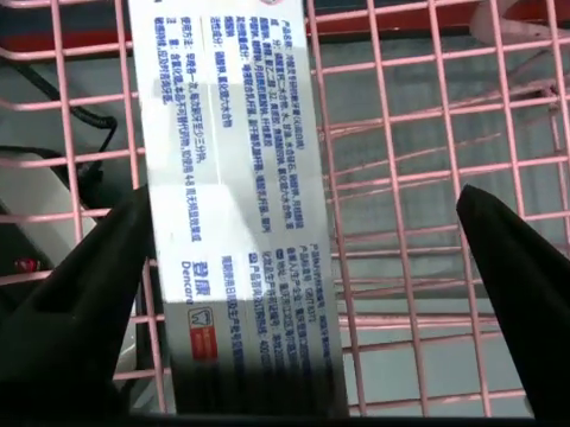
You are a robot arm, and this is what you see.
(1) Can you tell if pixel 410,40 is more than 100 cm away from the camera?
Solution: Nope.
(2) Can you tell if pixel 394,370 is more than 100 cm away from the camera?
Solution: Nope.
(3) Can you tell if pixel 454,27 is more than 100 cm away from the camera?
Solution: Nope.
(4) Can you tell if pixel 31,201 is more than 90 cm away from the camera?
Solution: Nope.
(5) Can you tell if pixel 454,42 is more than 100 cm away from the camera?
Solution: Nope.
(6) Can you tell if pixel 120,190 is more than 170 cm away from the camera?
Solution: Nope.
